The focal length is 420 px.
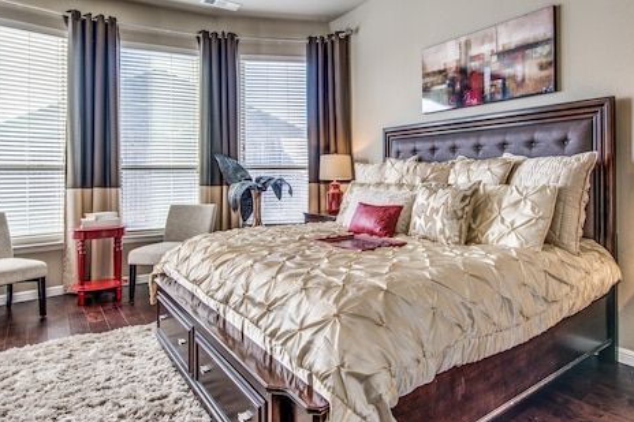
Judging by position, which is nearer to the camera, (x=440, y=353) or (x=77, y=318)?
(x=440, y=353)

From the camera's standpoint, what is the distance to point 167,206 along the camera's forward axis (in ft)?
16.2

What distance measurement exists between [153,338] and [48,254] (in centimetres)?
201

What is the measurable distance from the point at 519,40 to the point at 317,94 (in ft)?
8.18

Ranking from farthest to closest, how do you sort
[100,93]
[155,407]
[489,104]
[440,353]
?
1. [100,93]
2. [489,104]
3. [155,407]
4. [440,353]

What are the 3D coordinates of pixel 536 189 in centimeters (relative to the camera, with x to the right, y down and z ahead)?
(124, -12, 228)

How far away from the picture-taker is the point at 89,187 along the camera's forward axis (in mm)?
4408

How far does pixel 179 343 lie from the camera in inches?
96.3

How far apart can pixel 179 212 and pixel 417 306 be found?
3.67 m

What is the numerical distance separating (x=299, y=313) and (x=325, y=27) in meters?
4.50

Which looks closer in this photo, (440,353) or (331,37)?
(440,353)

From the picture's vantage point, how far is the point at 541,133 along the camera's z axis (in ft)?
9.31

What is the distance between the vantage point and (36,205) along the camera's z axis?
433 cm

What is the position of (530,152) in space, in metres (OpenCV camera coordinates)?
(1.55, -0.43, 2.91)

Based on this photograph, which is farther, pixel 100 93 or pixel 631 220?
pixel 100 93

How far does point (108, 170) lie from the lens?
4.49 meters

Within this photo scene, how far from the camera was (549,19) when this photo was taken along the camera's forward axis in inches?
109

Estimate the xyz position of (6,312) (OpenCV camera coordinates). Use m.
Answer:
(-2.74, 0.88, 3.95)

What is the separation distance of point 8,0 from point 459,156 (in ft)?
14.4

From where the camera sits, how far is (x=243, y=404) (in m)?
1.68

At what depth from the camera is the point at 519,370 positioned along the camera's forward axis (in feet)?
6.27

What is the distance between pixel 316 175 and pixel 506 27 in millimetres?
2655

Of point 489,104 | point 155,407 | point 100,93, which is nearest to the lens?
point 155,407
